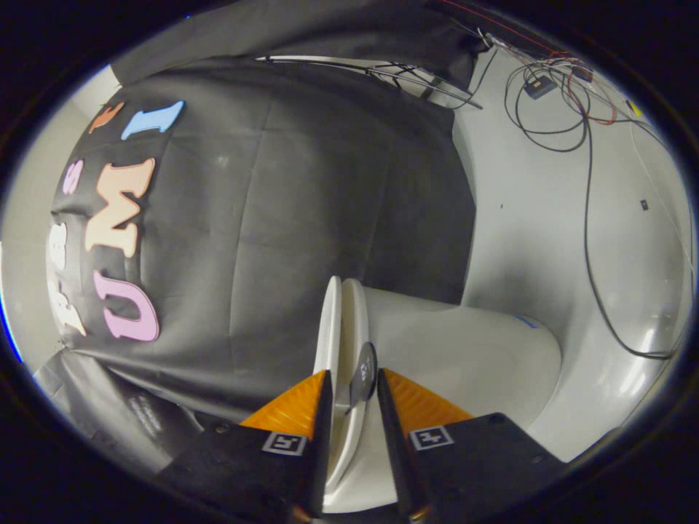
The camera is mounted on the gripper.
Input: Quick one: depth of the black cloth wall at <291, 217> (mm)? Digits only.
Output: 574
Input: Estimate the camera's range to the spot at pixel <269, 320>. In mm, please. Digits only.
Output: 609
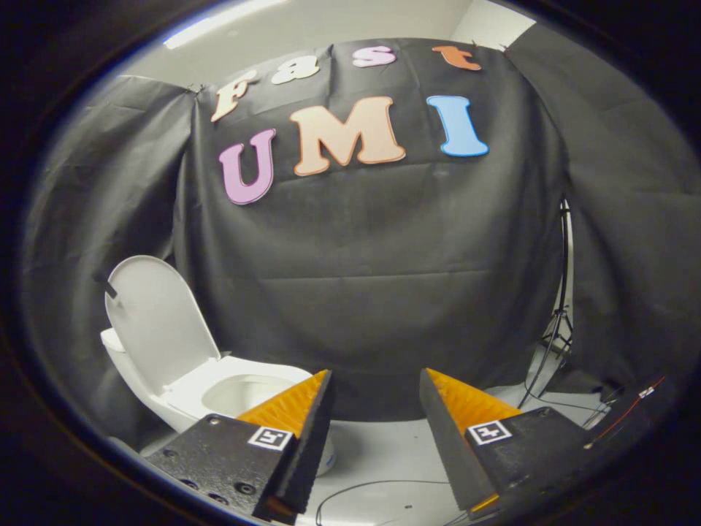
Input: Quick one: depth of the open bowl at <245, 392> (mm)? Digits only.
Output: 618
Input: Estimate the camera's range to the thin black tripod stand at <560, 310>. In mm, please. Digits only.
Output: 652
